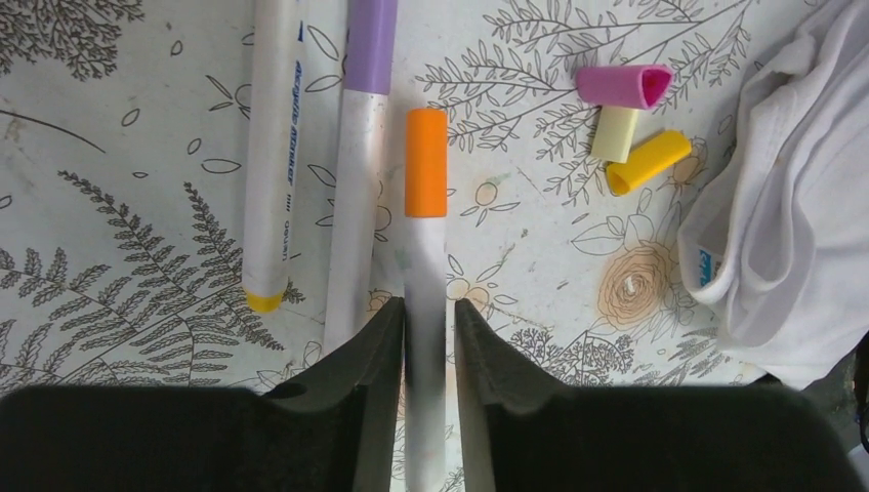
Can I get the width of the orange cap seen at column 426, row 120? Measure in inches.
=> ~0.4 inches
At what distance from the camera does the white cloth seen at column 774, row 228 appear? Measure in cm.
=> ~16.7 centimeters
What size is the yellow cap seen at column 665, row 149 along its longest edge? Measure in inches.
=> ~1.3 inches
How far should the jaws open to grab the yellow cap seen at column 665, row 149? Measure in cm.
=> ~1.2 centimeters
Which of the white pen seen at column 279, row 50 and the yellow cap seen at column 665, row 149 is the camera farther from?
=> The yellow cap
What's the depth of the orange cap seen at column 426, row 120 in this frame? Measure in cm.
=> ~11.8 centimeters
